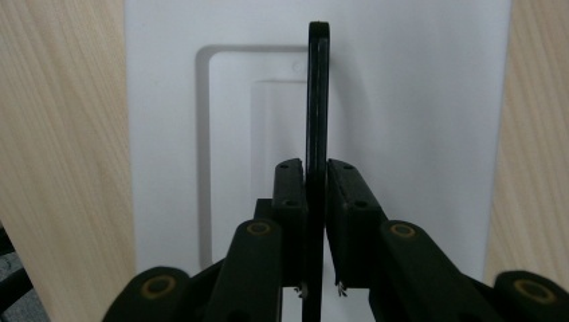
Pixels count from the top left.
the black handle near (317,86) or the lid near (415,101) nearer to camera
the black handle

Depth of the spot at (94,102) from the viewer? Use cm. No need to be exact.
16 cm

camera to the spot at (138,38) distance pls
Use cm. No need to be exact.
13 cm

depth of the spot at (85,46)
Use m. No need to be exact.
0.16 m

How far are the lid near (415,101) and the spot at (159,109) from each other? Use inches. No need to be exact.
5 in

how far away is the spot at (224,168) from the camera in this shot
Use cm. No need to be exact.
14 cm

